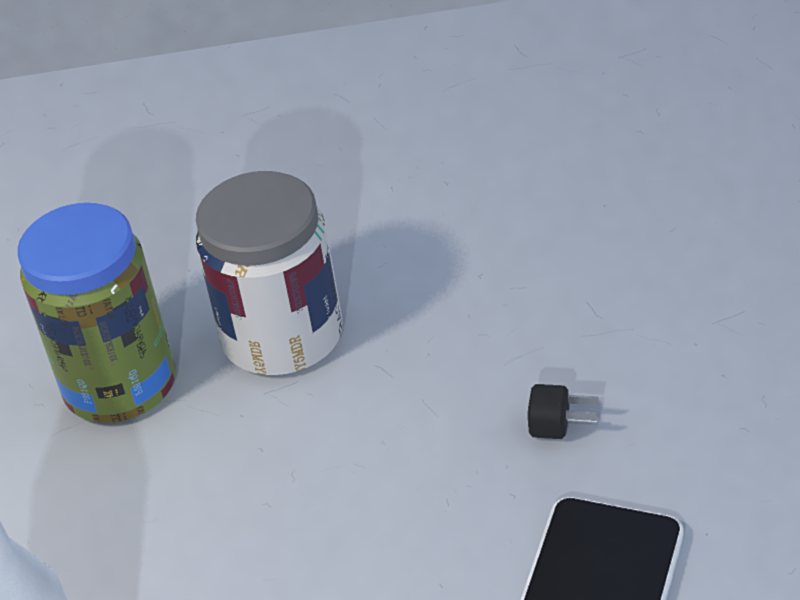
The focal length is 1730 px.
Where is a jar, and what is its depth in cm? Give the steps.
Pixel: (96, 312)
Edge pixels: (62, 206), (132, 417)
Size in the image = sqrt((132 - 62)^2 + (417 - 206)^2) = 222 px
Physical size ≈ 14.1 cm
Depth = focal length * physical size / size in the image = 1730 * 14.1 / 222 = 109.9 cm
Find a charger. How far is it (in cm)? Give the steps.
Pixel: (556, 411)
Edge pixels: (528, 410), (596, 413)
Size in the image = sqrt((596 - 528)^2 + (413 - 410)^2) = 68 px
Physical size ≈ 4.1 cm
Depth = focal length * physical size / size in the image = 1730 * 4.1 / 68 = 104.3 cm
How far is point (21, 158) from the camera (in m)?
1.30
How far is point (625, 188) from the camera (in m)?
1.21
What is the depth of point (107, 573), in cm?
101.5
